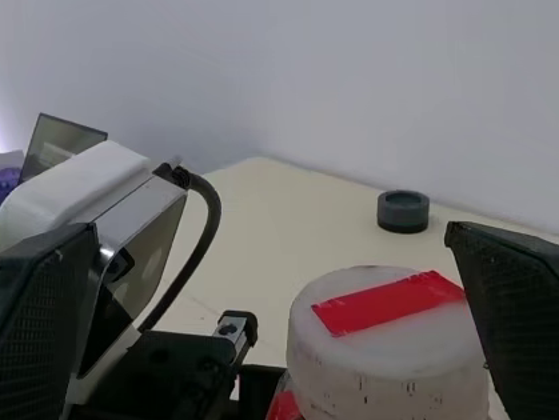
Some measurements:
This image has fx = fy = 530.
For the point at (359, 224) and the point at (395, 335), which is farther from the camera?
point at (359, 224)
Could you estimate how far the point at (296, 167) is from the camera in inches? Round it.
32
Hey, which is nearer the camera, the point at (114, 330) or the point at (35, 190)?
point at (35, 190)
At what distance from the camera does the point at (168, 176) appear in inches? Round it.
6
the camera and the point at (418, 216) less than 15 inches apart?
no
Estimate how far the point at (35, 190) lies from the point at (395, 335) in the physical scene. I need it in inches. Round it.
3
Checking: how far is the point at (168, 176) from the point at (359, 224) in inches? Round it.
20
